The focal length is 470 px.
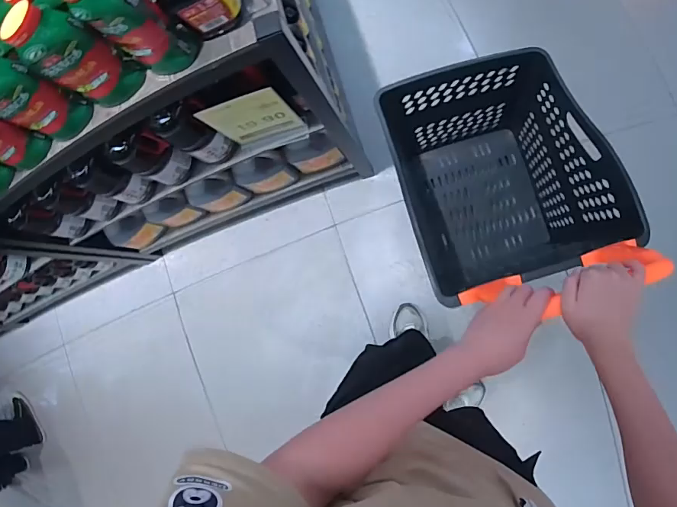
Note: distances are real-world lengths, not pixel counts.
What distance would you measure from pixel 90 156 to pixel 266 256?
0.781m

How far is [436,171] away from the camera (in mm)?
1320

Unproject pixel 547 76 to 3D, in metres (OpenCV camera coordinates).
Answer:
(0.426, -0.387, 0.872)

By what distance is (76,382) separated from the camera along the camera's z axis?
170.5 cm

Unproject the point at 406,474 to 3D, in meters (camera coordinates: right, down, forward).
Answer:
(0.064, 0.217, 0.422)

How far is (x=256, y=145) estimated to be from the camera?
982 mm

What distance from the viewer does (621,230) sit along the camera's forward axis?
0.737m

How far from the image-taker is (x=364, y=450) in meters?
0.377

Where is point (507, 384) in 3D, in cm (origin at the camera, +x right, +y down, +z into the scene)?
(48.9, 37.7, 126.3)

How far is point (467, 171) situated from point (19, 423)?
2.194m

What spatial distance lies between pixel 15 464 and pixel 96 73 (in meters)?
2.179

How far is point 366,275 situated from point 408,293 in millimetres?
140

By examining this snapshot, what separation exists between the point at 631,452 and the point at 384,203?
3.742 feet

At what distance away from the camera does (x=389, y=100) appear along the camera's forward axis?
3.035 ft

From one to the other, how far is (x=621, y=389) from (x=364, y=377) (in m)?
0.486

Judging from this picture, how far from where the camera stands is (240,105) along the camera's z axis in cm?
78.9

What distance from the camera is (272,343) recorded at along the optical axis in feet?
4.818

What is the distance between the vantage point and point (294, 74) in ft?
2.370
